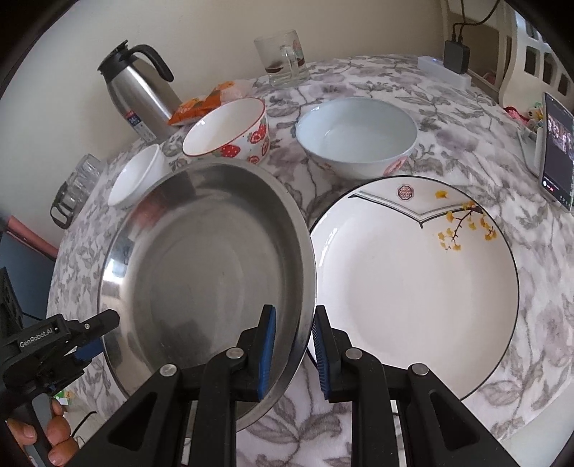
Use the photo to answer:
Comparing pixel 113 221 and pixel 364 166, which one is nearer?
pixel 364 166

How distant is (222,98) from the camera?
32.8 centimetres

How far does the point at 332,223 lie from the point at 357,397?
0.134 m

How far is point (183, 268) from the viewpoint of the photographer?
0.179 meters

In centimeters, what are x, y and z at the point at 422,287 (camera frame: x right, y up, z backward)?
(10.4, -2.7, -15.1)

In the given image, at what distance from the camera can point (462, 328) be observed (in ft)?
0.415

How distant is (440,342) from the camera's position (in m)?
0.129

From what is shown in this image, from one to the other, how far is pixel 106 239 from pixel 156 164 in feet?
0.685

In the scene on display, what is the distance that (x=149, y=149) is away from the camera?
0.270 meters

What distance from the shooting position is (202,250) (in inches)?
7.02

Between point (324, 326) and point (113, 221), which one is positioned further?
point (113, 221)

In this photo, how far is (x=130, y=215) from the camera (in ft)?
0.586

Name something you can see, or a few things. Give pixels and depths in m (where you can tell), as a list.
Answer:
- orange snack packet (201, 104): 0.341 m
- pale blue bowl (359, 137): 0.200 m
- steel thermos jug (138, 86)
- strawberry-patterned bowl (230, 129): 0.273 m
- phone (556, 151)
- steel plate (212, 273): 0.168 m

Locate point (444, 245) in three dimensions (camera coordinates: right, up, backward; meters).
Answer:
(0.131, 0.007, -0.155)

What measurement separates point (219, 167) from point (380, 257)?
0.490ft

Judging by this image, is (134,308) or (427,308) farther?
(134,308)

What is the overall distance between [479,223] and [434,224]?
0.044m

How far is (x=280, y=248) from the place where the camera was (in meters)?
0.155
